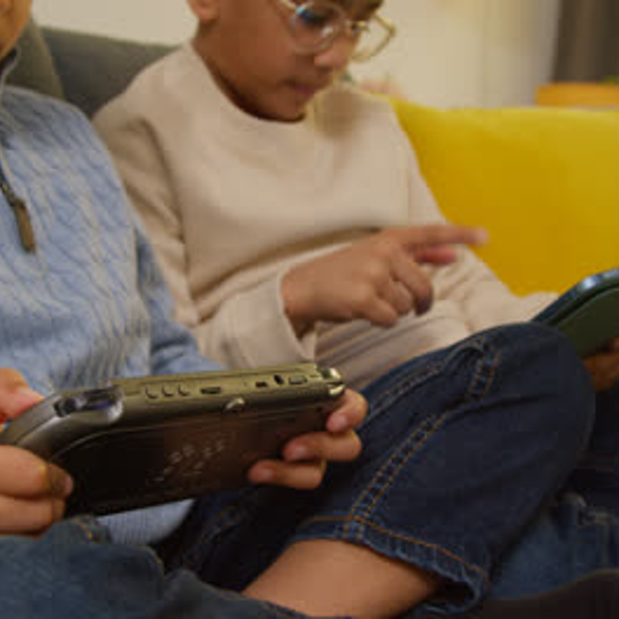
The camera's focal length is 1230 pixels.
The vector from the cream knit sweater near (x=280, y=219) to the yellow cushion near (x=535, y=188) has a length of 47.5 cm.
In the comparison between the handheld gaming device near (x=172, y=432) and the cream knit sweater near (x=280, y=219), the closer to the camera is the handheld gaming device.
